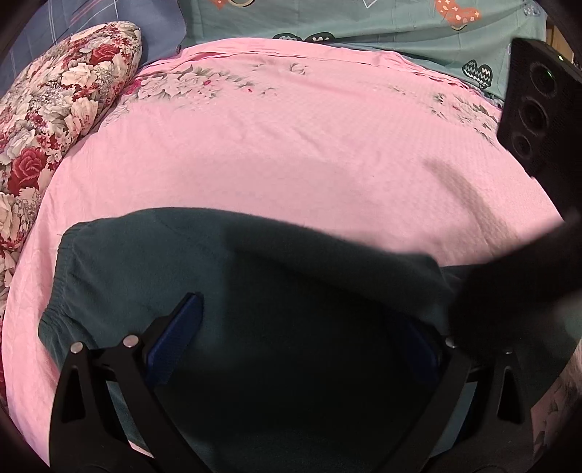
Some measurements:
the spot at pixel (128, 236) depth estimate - 107 mm.
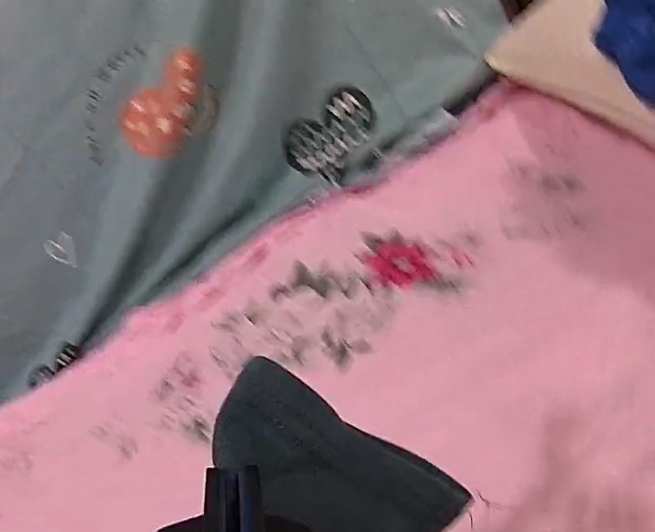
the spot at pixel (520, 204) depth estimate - 503 mm.
